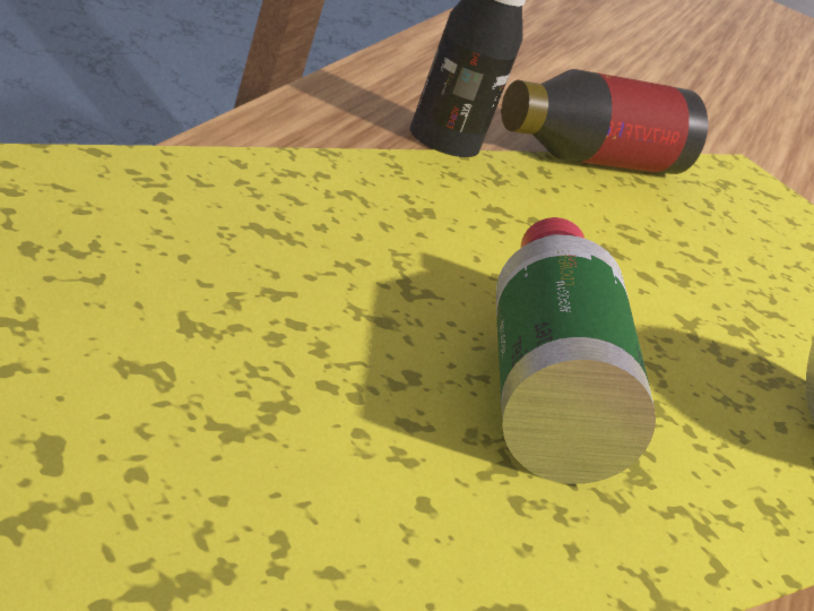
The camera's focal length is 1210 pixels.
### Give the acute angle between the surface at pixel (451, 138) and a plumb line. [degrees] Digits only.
0

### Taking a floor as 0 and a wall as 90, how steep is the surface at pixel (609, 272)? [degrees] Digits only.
23

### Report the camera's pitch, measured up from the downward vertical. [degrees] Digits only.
61

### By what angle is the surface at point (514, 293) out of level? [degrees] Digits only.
69

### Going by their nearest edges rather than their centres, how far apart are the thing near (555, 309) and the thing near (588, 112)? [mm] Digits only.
159

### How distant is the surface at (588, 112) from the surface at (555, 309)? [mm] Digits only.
273

